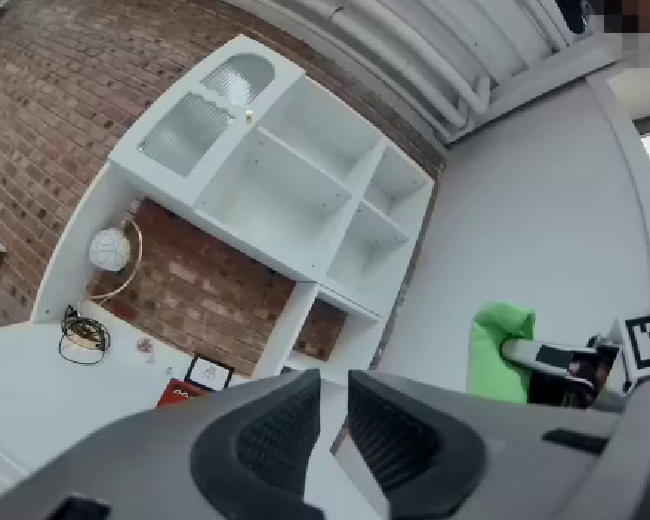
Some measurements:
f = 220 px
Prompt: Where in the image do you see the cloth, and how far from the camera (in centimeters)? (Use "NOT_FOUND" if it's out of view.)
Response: 501,347, 20 cm

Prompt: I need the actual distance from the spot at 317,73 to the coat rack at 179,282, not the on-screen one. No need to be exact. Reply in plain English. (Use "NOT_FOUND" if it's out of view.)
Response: NOT_FOUND

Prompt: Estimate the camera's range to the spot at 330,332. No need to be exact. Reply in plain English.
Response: The spot at 330,332 sits about 100 cm away.

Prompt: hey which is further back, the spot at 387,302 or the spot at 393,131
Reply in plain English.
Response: The spot at 393,131 is further.

